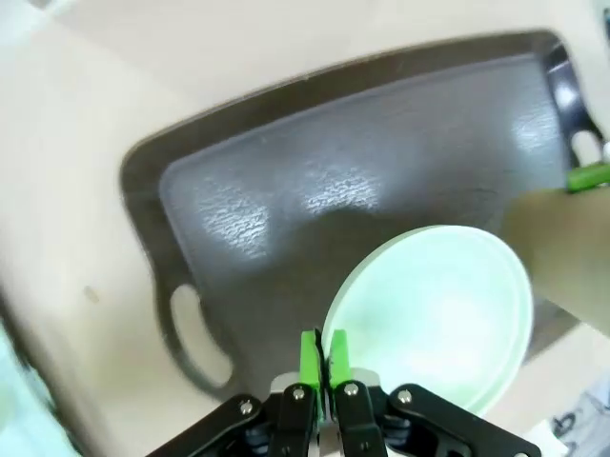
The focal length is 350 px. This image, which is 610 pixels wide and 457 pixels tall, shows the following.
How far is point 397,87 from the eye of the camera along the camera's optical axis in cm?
24.5

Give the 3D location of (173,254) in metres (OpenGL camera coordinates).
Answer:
(-0.089, -0.013, -0.235)

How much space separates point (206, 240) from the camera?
0.239 metres

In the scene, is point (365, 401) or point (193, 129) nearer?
point (365, 401)

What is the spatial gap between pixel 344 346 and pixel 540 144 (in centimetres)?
30.0

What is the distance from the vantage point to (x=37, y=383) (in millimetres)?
227

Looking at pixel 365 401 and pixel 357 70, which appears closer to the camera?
pixel 365 401

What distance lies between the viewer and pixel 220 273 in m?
0.245

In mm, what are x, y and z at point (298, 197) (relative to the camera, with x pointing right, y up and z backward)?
(0, 28, -247)

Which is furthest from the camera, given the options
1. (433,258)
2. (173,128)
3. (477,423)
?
(173,128)

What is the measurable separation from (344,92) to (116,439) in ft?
1.179

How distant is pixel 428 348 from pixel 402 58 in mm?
213

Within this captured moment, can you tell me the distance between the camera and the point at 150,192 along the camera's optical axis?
223 mm

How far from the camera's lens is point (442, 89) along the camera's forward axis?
0.824 ft

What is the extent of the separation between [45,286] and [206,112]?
183 mm

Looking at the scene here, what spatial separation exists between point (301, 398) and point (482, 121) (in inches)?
10.79

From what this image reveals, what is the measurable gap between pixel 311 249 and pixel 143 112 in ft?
0.513

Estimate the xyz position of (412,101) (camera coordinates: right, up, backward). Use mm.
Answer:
(90, 106, -249)

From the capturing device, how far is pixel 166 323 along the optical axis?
0.242 metres

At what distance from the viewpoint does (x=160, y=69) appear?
0.685 feet

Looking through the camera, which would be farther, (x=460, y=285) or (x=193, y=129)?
(x=193, y=129)

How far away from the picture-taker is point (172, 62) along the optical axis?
8.24 inches

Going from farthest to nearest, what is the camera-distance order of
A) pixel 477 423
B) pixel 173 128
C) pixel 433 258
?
pixel 173 128 > pixel 433 258 > pixel 477 423
